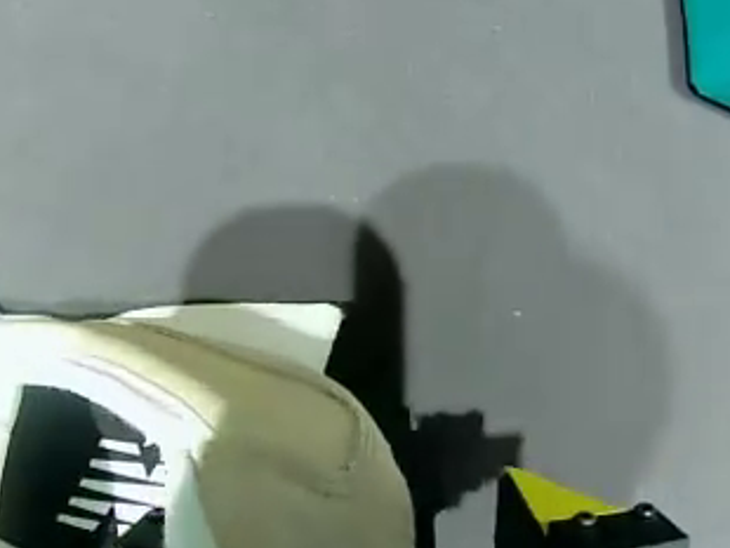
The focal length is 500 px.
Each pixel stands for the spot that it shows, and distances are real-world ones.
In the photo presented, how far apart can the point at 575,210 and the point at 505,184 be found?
1.07 inches

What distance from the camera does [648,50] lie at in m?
0.17

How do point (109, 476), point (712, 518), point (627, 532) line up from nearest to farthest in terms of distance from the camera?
point (627, 532) < point (109, 476) < point (712, 518)

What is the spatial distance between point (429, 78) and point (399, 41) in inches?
0.73

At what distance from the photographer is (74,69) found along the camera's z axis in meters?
0.16

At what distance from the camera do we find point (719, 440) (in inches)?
6.21

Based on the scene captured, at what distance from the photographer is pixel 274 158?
16.1 centimetres

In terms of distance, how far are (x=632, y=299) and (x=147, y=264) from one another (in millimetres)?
169

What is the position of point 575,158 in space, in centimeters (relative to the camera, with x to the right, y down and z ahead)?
(7.4, -4.2, 16.4)

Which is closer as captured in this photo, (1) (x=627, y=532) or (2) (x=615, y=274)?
(1) (x=627, y=532)

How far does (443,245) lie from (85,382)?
116 millimetres

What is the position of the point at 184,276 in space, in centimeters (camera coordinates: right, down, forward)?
(-5.9, 0.0, 15.8)

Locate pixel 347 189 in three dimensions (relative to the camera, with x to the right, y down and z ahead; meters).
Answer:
(-0.006, -0.028, 0.161)

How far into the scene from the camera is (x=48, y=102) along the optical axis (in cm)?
16.0

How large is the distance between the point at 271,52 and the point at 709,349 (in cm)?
19.9

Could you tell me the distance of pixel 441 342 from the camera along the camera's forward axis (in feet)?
0.52

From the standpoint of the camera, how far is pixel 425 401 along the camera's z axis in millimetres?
157

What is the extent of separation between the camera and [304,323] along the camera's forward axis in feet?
0.49

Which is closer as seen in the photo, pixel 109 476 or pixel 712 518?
pixel 109 476

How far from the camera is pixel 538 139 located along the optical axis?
16.4 centimetres

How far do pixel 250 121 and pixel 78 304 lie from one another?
88mm

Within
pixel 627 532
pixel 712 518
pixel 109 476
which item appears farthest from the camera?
pixel 712 518
